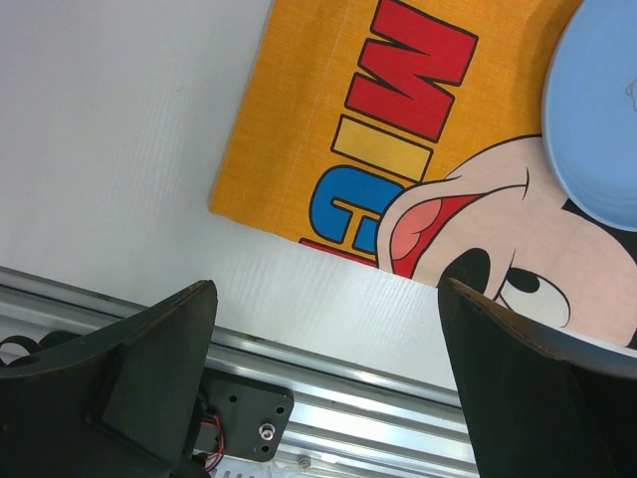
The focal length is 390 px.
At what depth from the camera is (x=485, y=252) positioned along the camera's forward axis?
311mm

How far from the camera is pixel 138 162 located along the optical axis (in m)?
0.266

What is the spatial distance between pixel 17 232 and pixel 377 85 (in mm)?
273

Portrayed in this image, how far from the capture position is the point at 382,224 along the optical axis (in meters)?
0.296

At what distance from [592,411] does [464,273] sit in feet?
0.858

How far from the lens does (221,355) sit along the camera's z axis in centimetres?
31.1

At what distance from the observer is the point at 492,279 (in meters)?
0.318

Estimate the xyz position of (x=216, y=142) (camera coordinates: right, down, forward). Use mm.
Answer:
(-74, -67, 268)

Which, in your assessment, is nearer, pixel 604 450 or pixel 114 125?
pixel 604 450

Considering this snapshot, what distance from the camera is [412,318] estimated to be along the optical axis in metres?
0.322

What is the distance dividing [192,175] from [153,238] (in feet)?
0.180

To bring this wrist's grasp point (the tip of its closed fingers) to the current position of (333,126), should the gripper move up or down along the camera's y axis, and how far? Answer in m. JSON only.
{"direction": "up", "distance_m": 0.098}

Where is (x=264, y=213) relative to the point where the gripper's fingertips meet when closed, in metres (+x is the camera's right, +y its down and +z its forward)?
(-0.044, -0.038, 0.134)

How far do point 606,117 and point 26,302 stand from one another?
17.79 inches

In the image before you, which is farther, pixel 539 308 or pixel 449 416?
pixel 449 416

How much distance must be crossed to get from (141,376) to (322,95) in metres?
0.223

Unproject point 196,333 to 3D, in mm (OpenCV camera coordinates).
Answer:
(-42, 31, 127)

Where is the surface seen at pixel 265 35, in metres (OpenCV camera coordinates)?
(-0.038, -0.133, 0.252)

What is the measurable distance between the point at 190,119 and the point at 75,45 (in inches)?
3.21

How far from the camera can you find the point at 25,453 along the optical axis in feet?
0.198

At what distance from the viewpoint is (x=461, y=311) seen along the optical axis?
12.3 cm

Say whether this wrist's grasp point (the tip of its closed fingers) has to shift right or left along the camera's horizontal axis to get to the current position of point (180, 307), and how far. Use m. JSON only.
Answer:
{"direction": "left", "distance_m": 0.043}

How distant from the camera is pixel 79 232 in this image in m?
0.275

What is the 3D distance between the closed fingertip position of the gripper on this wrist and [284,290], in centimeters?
15.8

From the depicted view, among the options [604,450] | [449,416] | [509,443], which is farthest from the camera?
[449,416]

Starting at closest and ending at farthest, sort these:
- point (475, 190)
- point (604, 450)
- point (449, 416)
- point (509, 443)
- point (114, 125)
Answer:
point (604, 450) → point (509, 443) → point (114, 125) → point (475, 190) → point (449, 416)
